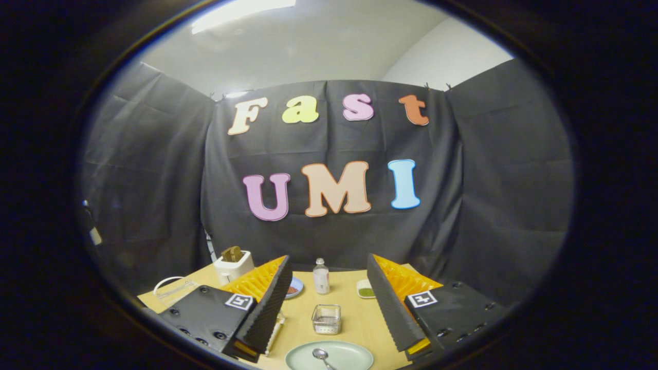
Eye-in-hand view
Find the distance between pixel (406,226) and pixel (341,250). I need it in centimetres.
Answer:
~39.1 centimetres
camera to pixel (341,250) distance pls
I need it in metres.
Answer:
~0.881 metres
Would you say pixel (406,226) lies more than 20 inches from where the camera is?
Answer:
Yes
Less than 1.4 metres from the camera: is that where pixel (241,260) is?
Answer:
Yes
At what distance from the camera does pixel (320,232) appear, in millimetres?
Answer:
~893 millimetres
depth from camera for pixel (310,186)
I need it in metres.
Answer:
~0.909 metres
